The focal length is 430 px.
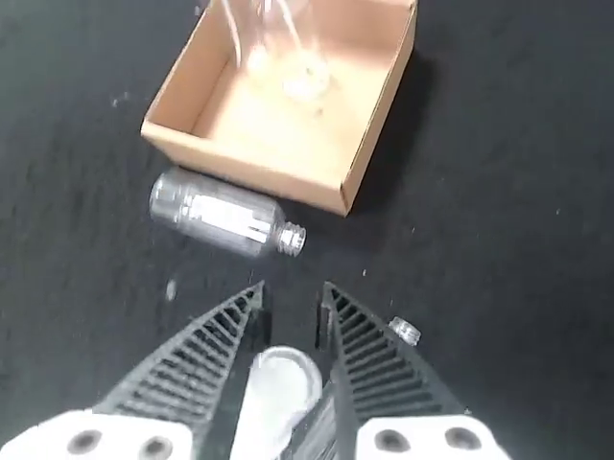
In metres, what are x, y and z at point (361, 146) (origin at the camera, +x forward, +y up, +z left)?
(0.260, 0.051, -0.028)

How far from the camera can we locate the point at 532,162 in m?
0.278

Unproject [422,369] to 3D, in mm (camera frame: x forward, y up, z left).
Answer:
(96, -31, -24)

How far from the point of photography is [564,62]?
290mm

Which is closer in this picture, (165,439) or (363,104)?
(165,439)

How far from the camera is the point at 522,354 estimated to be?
0.832 ft

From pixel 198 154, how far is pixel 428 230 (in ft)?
0.524

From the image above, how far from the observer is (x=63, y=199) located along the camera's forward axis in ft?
1.130

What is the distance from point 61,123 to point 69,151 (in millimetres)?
30

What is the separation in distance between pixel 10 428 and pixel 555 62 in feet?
1.494

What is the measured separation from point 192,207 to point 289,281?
0.268ft

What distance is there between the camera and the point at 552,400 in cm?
24.6

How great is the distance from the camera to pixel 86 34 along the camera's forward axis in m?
0.389

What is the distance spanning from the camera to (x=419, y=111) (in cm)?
30.1

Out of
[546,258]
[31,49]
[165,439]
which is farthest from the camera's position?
[31,49]

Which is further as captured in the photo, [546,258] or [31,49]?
[31,49]

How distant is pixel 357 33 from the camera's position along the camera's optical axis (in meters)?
0.313

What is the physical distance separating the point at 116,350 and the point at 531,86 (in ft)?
1.099

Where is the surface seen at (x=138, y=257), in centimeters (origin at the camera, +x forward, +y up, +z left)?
(31.7, -2.0, 12.9)

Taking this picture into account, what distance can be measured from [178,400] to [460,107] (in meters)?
0.271

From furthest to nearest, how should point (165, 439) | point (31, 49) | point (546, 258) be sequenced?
point (31, 49) > point (546, 258) > point (165, 439)

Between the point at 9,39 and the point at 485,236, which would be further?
the point at 9,39

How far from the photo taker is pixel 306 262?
291mm
